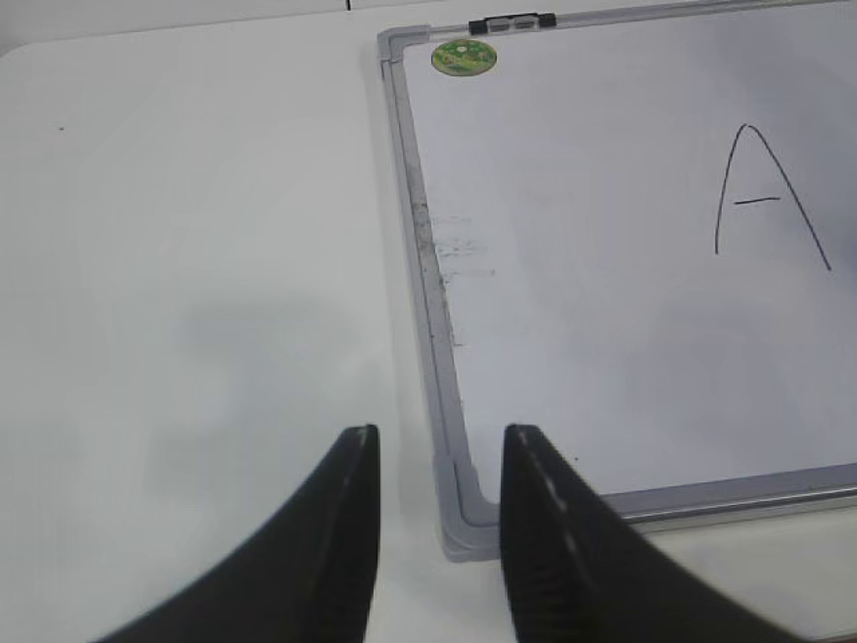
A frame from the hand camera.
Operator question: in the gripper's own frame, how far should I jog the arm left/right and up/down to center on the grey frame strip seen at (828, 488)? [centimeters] 18.0 cm right / 11.4 cm down.
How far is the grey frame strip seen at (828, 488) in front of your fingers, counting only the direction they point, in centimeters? 15.6 cm.
